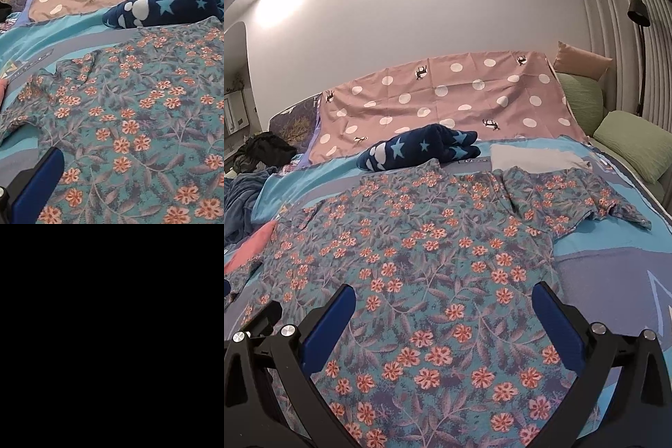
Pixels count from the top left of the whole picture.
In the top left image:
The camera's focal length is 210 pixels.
The floral shirt at (185, 116) and pixel (10, 96) differ in depth, and the closer of them is the floral shirt at (185, 116).
The depth of pixel (167, 39) minus the depth of pixel (162, 170) comes out to 19.5 cm.
The 3D distance between pixel (167, 39) and the floral shirt at (185, 116) comes to 20.9 cm.
Pixel (165, 131) lies at roughly 21.9 cm from the camera.
The camera sees pixel (41, 75) at a depth of 35.2 cm.
The range from the camera to pixel (48, 138) is 23.9 cm.
The estimated depth of pixel (5, 16) from the camera is 94.8 cm.
